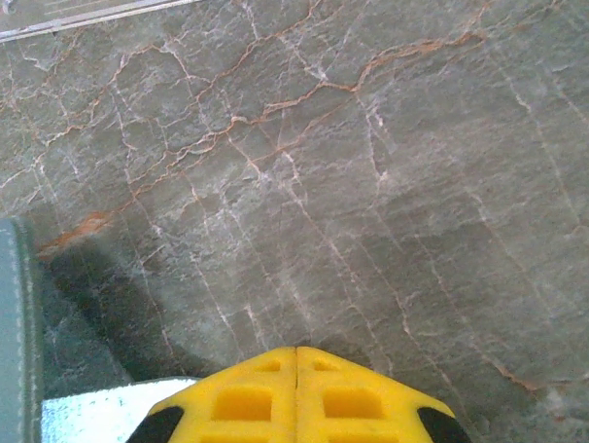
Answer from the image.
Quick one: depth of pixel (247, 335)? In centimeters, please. It's 10 centimeters away.
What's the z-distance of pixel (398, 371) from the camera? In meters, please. The depth is 0.09 meters.
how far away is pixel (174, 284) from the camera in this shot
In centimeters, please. 11 centimeters from the camera.
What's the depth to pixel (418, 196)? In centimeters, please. It's 9 centimeters away.
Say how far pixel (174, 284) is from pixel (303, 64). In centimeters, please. Approximately 7 centimeters.
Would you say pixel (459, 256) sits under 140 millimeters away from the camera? yes
